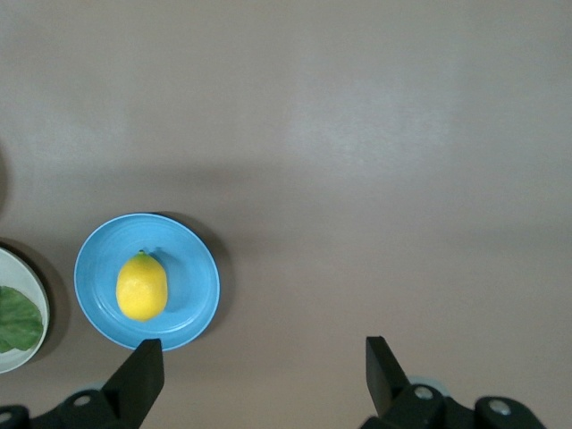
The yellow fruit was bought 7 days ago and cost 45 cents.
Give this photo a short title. Plated Produce Below a Gripper
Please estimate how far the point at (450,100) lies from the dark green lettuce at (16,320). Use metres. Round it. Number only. 0.67
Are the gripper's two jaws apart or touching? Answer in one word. Apart
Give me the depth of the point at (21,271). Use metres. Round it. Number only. 0.48
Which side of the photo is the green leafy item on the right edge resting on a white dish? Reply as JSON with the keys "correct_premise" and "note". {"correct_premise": false, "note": "The green leafy item on the white dish is at the left edge, not the right."}
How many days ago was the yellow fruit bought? The yellow fruit was bought 7 days ago.
